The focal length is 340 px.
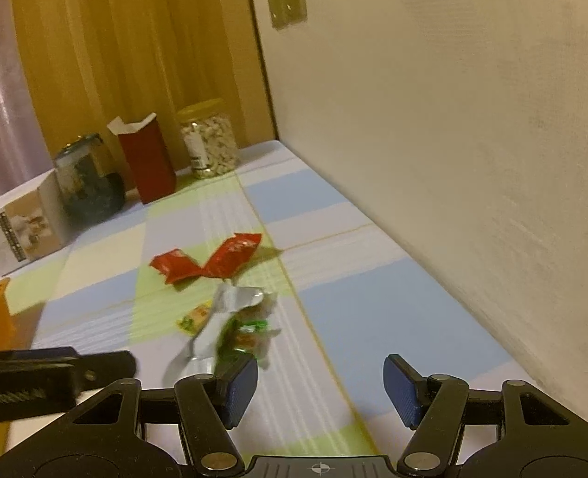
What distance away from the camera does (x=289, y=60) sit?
1.725 feet

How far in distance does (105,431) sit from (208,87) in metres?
0.726

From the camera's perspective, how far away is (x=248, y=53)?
66.1cm

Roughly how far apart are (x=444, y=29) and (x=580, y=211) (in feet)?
0.465

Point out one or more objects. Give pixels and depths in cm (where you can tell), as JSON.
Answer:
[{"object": "small yellow packet", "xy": [194, 319], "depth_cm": 30.3}, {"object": "wall", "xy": [507, 166], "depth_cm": 17.9}, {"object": "white box", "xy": [20, 231]}, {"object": "green packet", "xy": [247, 333], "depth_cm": 27.1}]

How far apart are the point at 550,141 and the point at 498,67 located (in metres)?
0.053

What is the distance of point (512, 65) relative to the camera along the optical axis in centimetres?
14.5

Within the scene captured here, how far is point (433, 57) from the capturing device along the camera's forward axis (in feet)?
0.680

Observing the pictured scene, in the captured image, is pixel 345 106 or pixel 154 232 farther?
pixel 154 232

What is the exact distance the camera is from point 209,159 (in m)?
0.624

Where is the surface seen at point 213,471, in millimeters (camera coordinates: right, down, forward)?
(-15, 41, 51)

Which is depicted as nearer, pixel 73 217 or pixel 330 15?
pixel 330 15

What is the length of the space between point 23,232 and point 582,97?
2.524ft

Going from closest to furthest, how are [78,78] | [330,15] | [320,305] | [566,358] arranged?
1. [566,358]
2. [320,305]
3. [330,15]
4. [78,78]

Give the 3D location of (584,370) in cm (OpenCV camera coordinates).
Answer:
(17.2, 7.3, 14.1)

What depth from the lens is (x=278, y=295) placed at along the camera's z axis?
32.3 centimetres

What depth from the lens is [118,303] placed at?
37.0 centimetres

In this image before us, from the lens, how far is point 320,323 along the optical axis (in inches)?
11.14
